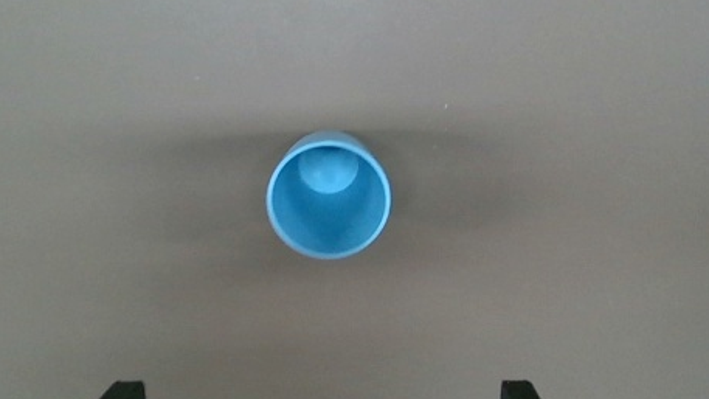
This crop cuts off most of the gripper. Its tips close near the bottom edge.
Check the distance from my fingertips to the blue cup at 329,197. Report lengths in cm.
31.0cm
